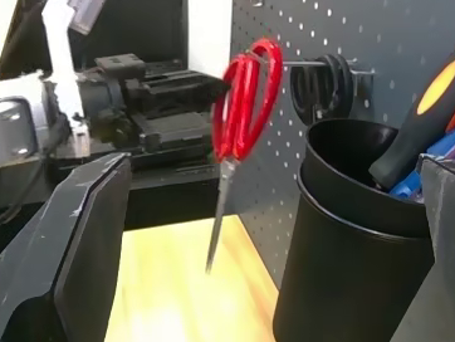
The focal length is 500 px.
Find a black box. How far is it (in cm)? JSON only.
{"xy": [140, 23], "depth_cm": 145.9}
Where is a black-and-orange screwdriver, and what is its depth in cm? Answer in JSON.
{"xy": [453, 93], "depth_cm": 23.7}
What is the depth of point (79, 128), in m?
0.337
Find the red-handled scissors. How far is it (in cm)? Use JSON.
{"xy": [235, 136], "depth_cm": 35.2}
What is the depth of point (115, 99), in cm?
35.0
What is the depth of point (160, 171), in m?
1.009
